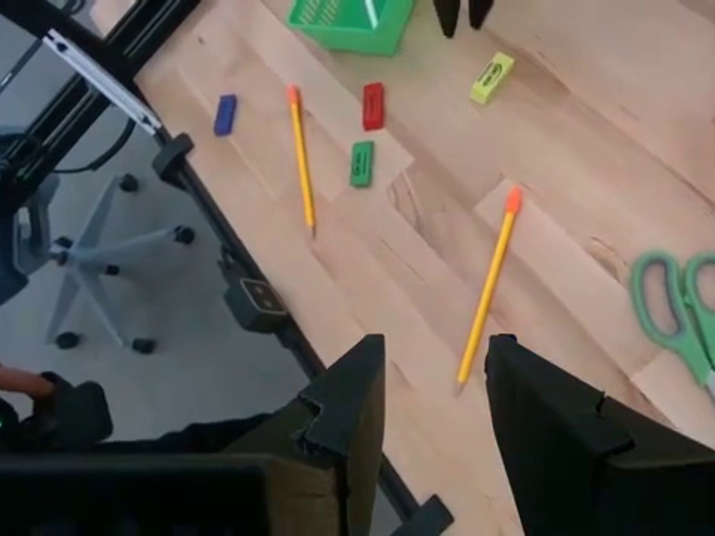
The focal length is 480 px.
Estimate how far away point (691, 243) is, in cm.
36.5
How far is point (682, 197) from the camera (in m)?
0.37
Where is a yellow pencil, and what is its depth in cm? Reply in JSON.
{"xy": [513, 203], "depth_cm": 41.9}
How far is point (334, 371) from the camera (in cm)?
8.4
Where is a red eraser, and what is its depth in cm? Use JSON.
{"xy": [374, 103], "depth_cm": 49.5}
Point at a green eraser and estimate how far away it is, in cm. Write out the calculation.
Pixel: (361, 166)
Edge pixels: (360, 187), (363, 142)
Size in the image = sqrt((363 - 360)**2 + (187 - 142)**2) = 45 px
True size ~ 4.8 cm
Distance from the camera = focal length * true size / size in the image = 480 * 4.8 / 45 = 51.2 cm
